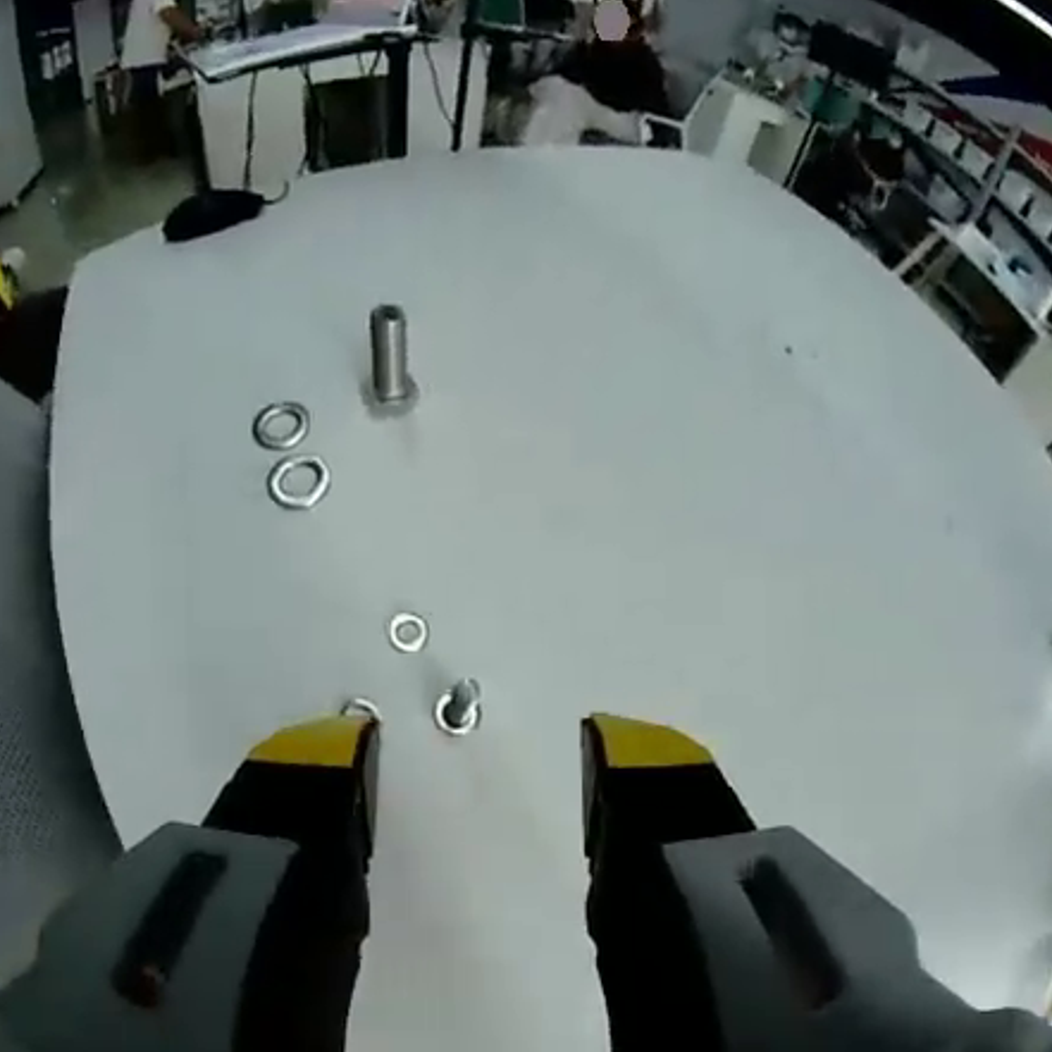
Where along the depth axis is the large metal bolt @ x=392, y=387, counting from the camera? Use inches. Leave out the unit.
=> 11.5
